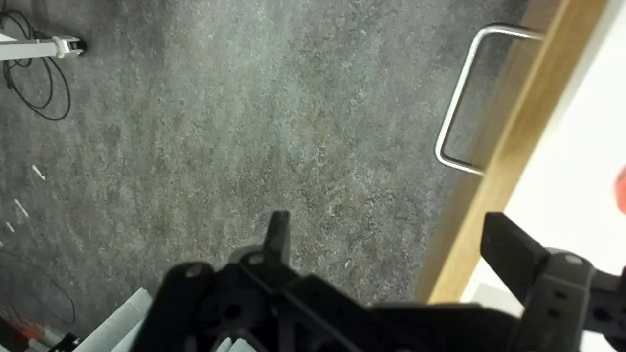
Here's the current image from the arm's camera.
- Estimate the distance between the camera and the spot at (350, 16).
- 3.3 ft
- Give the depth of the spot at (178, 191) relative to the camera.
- 5.1 ft
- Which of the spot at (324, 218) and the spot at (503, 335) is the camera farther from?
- the spot at (324, 218)
